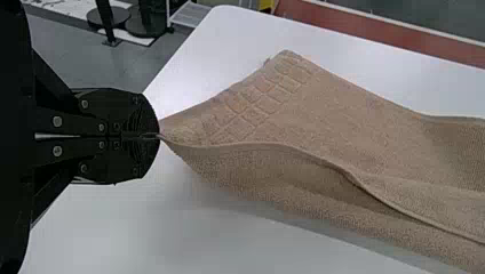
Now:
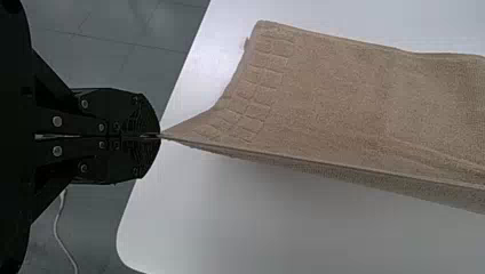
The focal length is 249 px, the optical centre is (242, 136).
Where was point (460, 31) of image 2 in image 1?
[424, 109]
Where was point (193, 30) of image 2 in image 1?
hidden
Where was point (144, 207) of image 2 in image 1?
out of view
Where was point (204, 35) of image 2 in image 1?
[165, 75]
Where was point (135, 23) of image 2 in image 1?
[111, 69]
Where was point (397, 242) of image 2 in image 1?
out of view
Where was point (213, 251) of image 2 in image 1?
out of view
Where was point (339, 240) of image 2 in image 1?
out of view
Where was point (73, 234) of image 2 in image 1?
out of view
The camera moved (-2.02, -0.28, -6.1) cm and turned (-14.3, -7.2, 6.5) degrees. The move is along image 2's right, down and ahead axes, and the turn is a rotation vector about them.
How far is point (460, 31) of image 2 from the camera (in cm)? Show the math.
In image 1: (424, 109)
Lens distortion: small
With the camera's turn undone = (424, 109) rotated by (14.3, 7.2, -6.5) degrees = (486, 8)
Shift in x = 486 - 460 = 26 px
Pixels from centre = 486 - 242 = 244 px
Depth = (focal length · move right - pixels from centre · move ahead) / shift = (249 · (-2.02) - 244 · (-6.1)) / 26 = (-502.98 - (-1488.4)) / 26 = 985.42 / 26 = 37.9 cm
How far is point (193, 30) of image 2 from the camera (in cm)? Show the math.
In image 1: hidden, so can't triangulate
Estimated depth ≈ 155.7 cm
